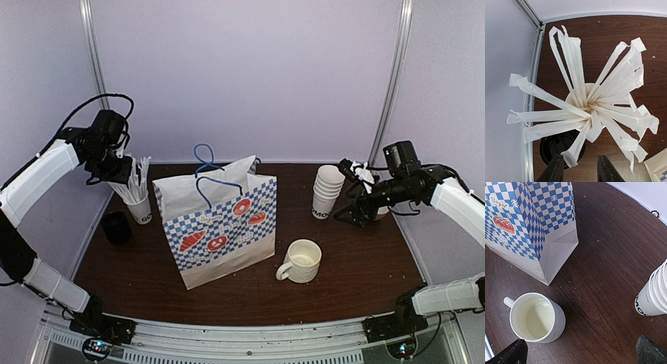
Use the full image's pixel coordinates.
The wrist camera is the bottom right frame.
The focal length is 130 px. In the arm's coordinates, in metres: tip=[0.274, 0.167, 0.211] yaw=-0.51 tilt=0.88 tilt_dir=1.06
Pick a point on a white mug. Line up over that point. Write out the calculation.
White mug: pixel (536, 318)
Where the gripper would land: (582, 341)
Gap right in the image ≈ -0.106 m
Gap up in the image ≈ 0.051 m
Image right, in the arm's axes = (cos(yaw), sin(yaw)) = (cos(-0.51), sin(-0.51)) = (0.873, -0.488)
Image up, in the arm's axes = (-sin(yaw), cos(yaw)) = (0.488, 0.873)
Move = gap right * image right + gap up * image up = -0.106 * (0.873, -0.488) + 0.051 * (0.488, 0.873) = (-0.068, 0.096) m
Goal = tip + move = (0.274, 0.167) + (-0.068, 0.096) = (0.206, 0.263) m
Length of the move = sqrt((-0.068)^2 + 0.096^2) = 0.118 m
Lined up before the move (within 0.02 m)? 0.118 >= 0.02, so no
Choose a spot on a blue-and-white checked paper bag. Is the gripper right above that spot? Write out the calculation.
Blue-and-white checked paper bag: pixel (530, 221)
Where the gripper would land: (582, 341)
Gap right in the image ≈ -0.074 m
Gap up in the image ≈ 0.164 m
Image right, in the arm's axes = (cos(yaw), sin(yaw)) = (cos(-0.51), sin(-0.51)) = (0.873, -0.488)
Image up, in the arm's axes = (-sin(yaw), cos(yaw)) = (0.488, 0.873)
Move = gap right * image right + gap up * image up = -0.074 * (0.873, -0.488) + 0.164 * (0.488, 0.873) = (0.015, 0.179) m
Goal = tip + move = (0.274, 0.167) + (0.015, 0.179) = (0.289, 0.346) m
Length of the move = sqrt(0.015^2 + 0.179^2) = 0.180 m
Lined up (within 0.02 m)? 0.180 >= 0.02, so no
